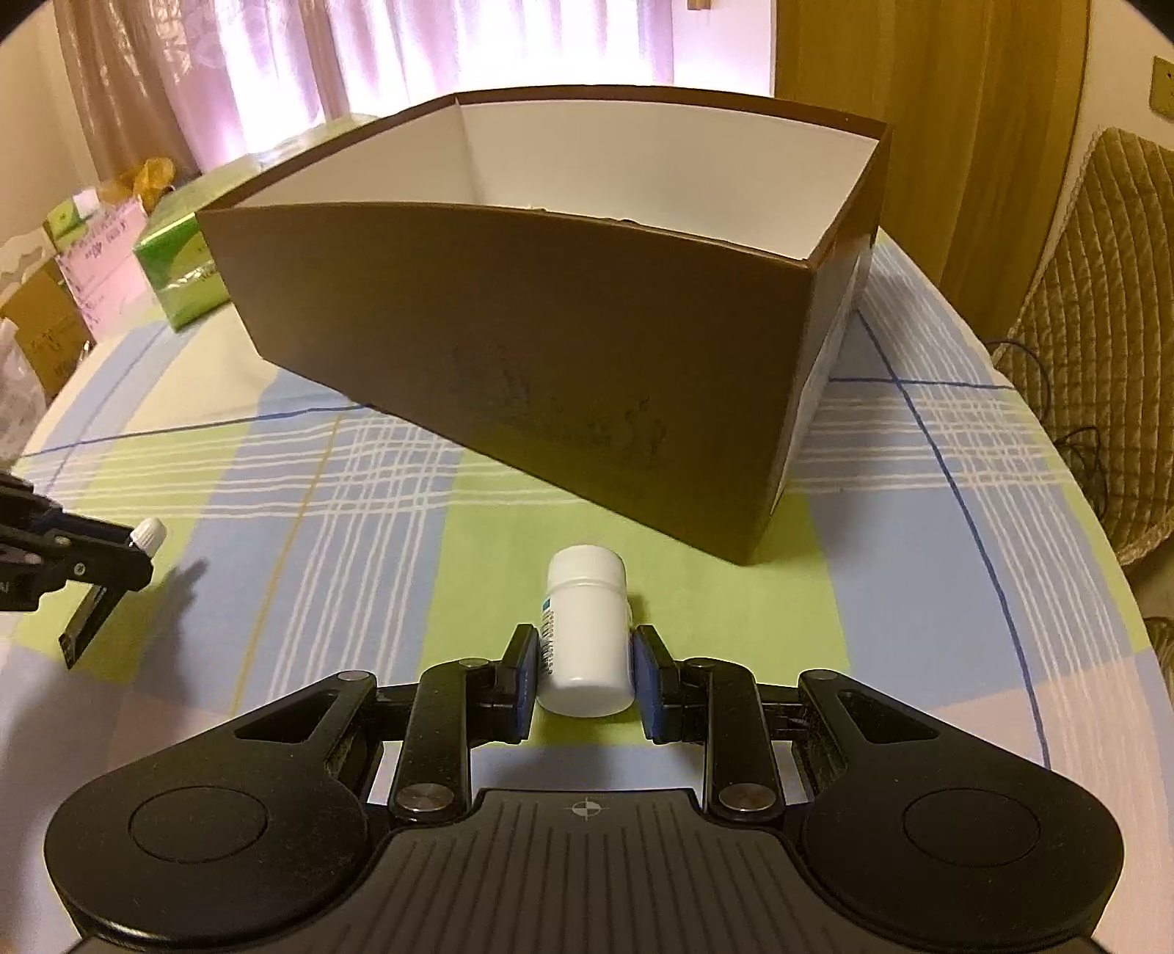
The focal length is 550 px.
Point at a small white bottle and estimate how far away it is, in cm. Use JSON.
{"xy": [585, 680], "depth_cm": 12.0}
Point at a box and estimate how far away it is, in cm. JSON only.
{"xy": [609, 289], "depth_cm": 13.8}
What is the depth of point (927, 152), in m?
0.527
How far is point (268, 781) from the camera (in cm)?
5.4
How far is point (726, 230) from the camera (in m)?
0.344
